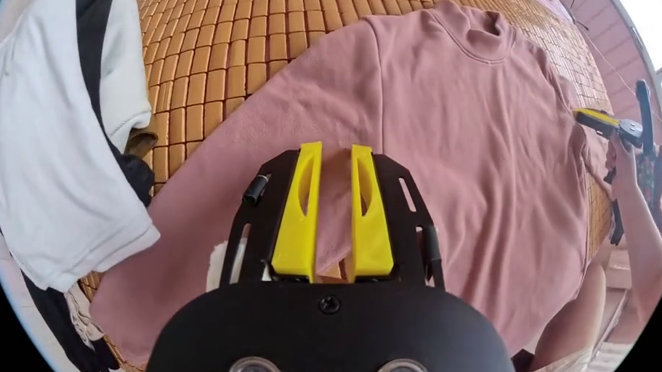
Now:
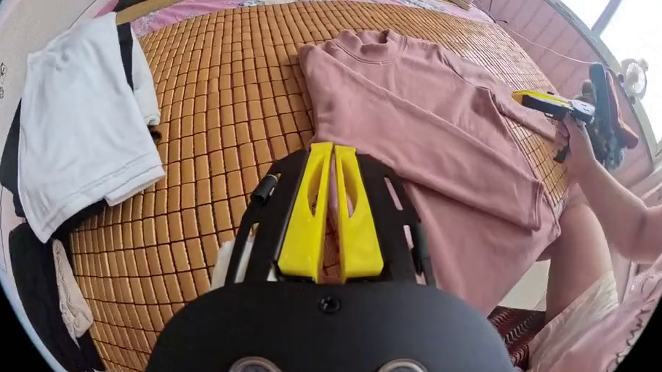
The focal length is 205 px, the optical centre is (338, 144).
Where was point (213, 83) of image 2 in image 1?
[237, 48]
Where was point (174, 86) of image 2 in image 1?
[180, 49]
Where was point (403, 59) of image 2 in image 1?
[508, 57]
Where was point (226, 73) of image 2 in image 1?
[259, 34]
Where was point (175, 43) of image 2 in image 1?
out of view
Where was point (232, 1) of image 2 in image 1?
out of view
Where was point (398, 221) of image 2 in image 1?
on the gripper
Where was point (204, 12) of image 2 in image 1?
out of view
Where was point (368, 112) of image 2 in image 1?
[469, 138]
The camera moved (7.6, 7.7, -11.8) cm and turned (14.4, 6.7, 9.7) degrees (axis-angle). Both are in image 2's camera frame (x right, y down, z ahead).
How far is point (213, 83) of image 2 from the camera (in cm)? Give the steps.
In image 1: (237, 48)
Lens distortion: too large to triangulate
Depth by eye ≈ 32.4 cm
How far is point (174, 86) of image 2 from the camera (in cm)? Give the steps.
In image 1: (180, 49)
Lens distortion: too large to triangulate
Depth by eye ≈ 30.9 cm
